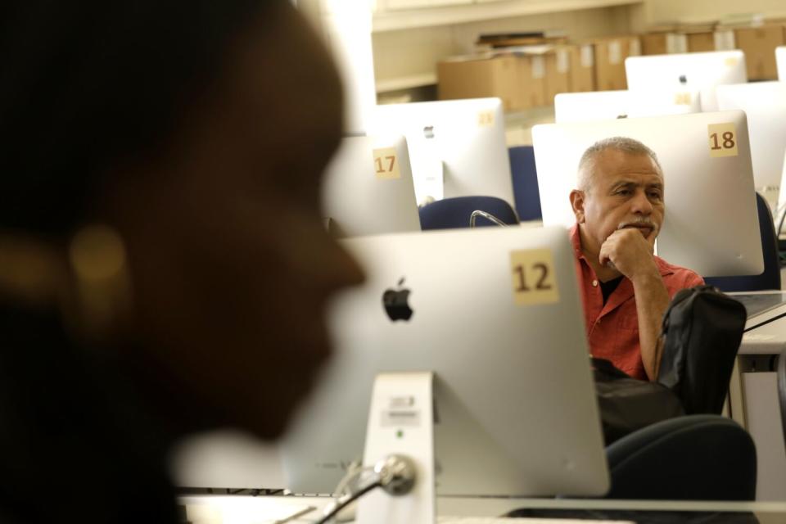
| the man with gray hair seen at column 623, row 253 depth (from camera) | 3.4 m. |
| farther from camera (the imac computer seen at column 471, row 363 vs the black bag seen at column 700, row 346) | The black bag. |
